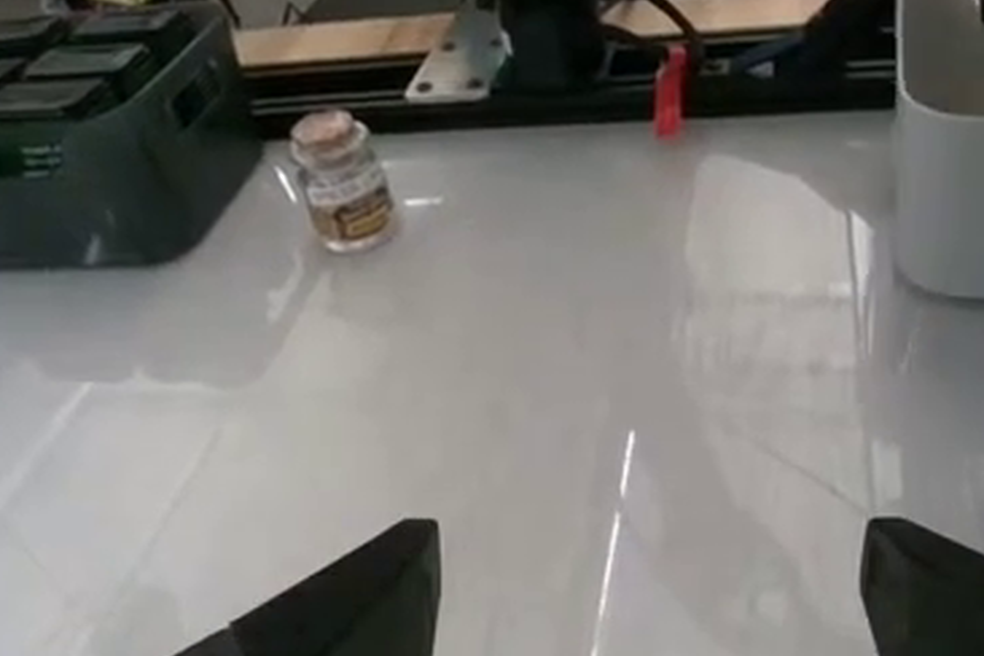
Prompt: How should I move — left/right, up/down — so the gripper aims at the round tan-lidded spice jar in meters? Answer in JSON. Use signs: + is right and down.
Response: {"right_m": -0.120, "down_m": -0.016}

Prompt: How far does the arm still need to advance before the fingertips are even with the round tan-lidded spice jar in meters? Answer in JSON.
Response: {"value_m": 0.321}

